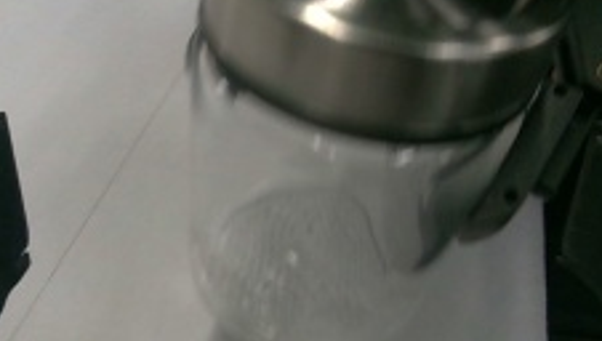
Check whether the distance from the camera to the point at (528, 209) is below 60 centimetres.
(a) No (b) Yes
(b)
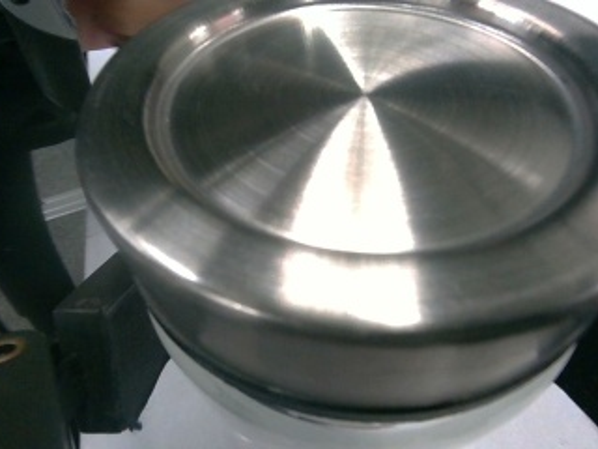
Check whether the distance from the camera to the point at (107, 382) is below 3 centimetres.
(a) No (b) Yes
(a)
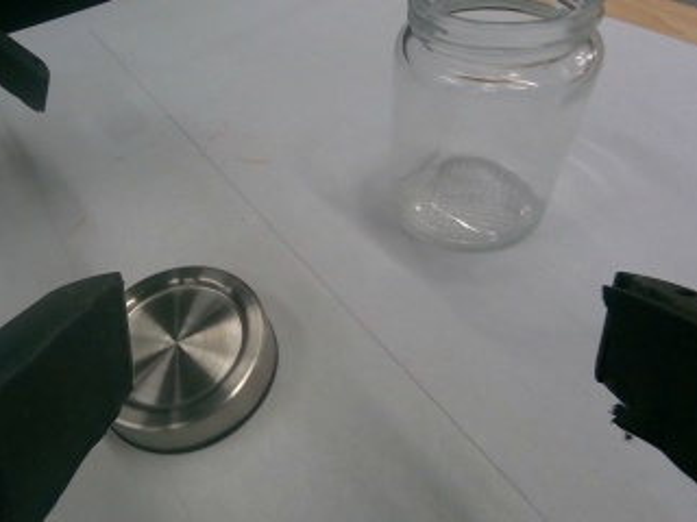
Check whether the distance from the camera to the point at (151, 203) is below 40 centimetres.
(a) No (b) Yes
(b)
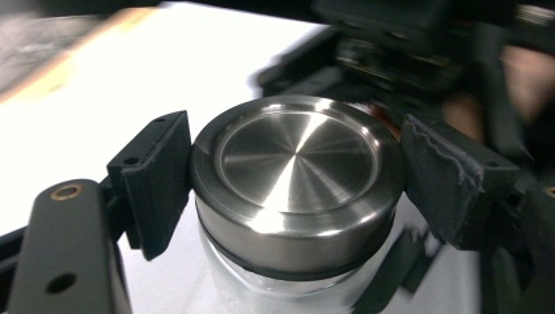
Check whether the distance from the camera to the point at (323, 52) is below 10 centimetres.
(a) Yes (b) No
(b)
